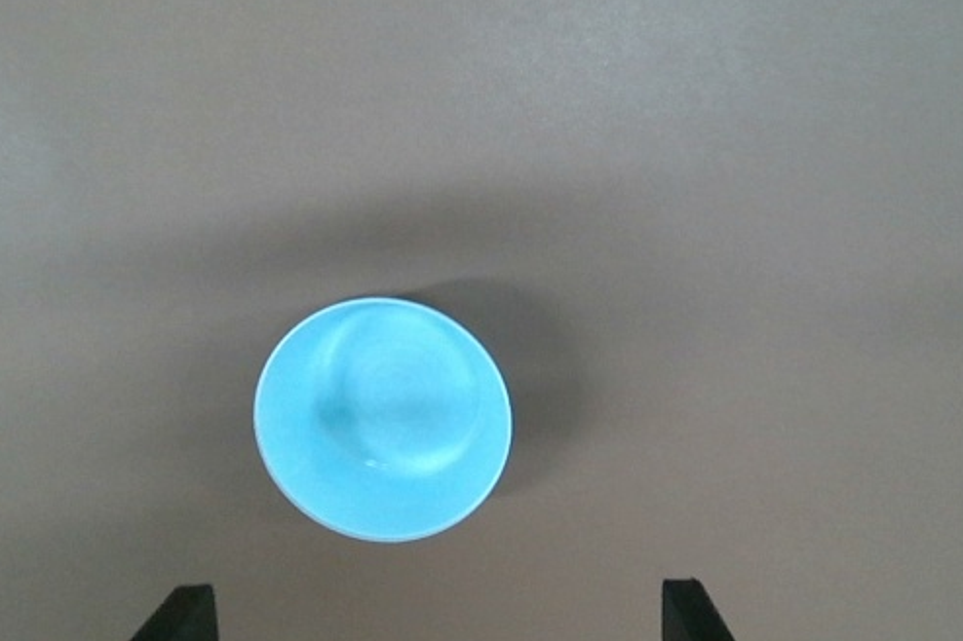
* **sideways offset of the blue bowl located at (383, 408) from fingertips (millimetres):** left 44
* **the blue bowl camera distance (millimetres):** 399
